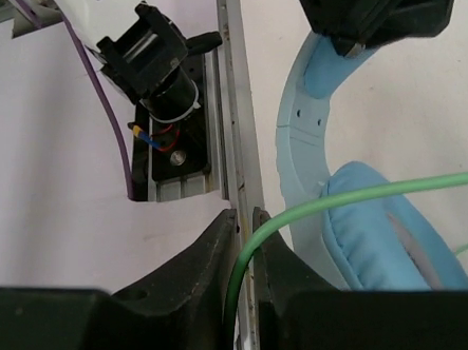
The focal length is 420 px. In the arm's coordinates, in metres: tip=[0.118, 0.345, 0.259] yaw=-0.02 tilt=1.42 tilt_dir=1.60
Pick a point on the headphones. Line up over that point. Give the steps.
Headphones: pixel (348, 247)
Spot straight below the gripper: (333, 330)
Error right in the image ≈ 0.034 m
Error up in the image ≈ -0.003 m
Image right, in the arm's axes = (cos(yaw), sin(yaw)) = (cos(-0.02), sin(-0.02)) = (1.000, -0.020)
Image up, in the arm's axes = (-sin(yaw), cos(yaw)) = (0.020, 1.000)
Move = error right · image right + error up · image up = 0.034 · (1.000, -0.020) + (-0.003) · (0.020, 1.000) = (0.034, -0.004) m
New position = tip + move = (0.118, 0.345) + (0.034, -0.004) = (0.152, 0.341) m
Length of the move = √(0.034² + (-0.004)²) = 0.034 m
Lined up to begin with (within 0.02 m)? 0.034 ≥ 0.02, so no
